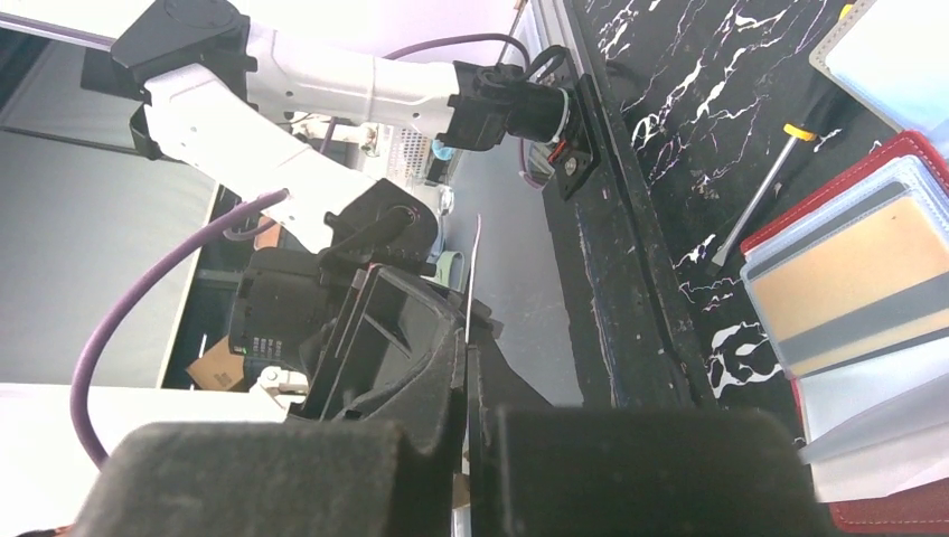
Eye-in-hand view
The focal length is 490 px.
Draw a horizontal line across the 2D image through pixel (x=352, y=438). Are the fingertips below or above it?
above

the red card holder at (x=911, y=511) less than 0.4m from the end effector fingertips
yep

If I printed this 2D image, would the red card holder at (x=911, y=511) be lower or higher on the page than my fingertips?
lower

